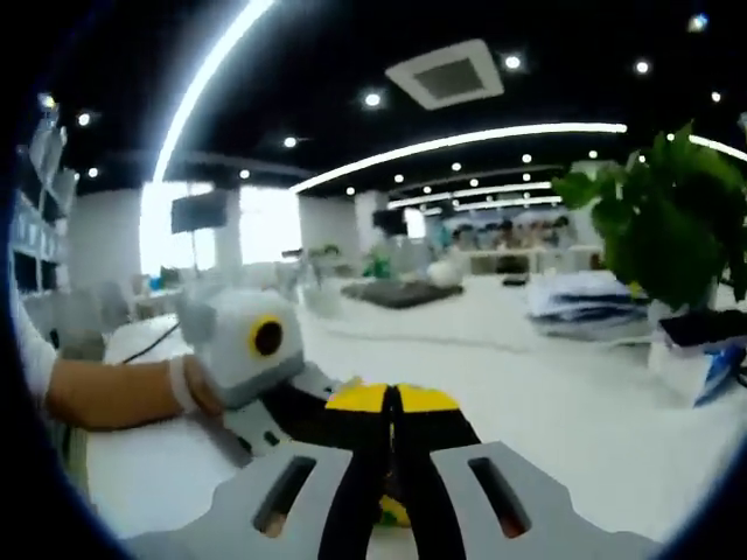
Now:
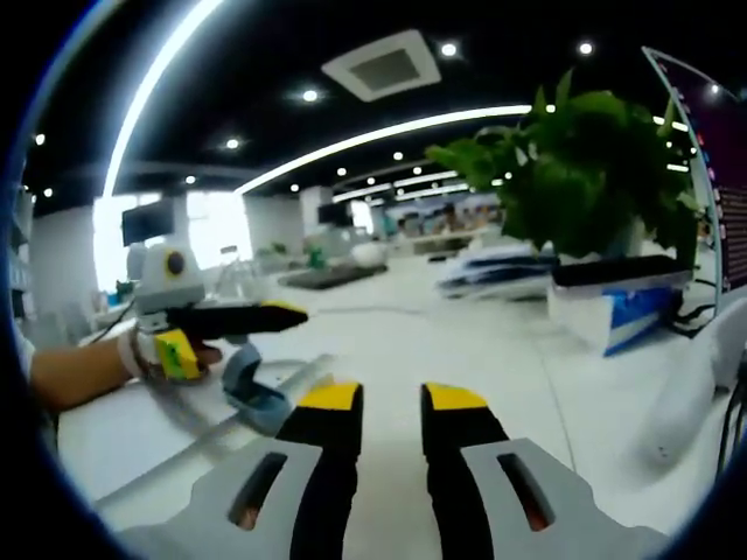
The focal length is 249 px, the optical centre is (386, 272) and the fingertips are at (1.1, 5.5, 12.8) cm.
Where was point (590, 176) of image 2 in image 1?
[696, 233]
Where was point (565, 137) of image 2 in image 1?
[670, 186]
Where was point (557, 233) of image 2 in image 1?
[665, 286]
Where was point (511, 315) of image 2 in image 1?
[611, 361]
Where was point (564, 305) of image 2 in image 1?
[675, 361]
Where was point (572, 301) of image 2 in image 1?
[684, 359]
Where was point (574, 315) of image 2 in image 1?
[671, 366]
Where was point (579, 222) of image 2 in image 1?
[687, 279]
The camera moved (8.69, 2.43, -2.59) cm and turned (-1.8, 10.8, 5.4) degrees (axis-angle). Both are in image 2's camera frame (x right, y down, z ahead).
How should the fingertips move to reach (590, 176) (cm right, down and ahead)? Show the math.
Same point in image 1: (696, 233)
Lens distortion: too large to triangulate
Depth ≈ 14.3 cm
Right of the camera ≈ 16.9 cm
Down from the camera ≈ -8.0 cm
From the fingertips = (right, down, depth) - fingertips = (16.9, -8.0, 14.3) - (1.1, 5.5, 12.8) = (15.8, -13.5, 1.5) cm
Between the fingers? no
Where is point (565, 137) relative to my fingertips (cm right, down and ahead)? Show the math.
Same point in image 1: (670, 186)
Lens distortion: too large to triangulate
Depth ≈ 17.6 cm
Right of the camera ≈ 18.3 cm
Down from the camera ≈ -13.9 cm
From the fingertips = (right, down, depth) - fingertips = (18.3, -13.9, 17.6) - (1.1, 5.5, 12.8) = (17.2, -19.4, 4.8) cm
Between the fingers? no
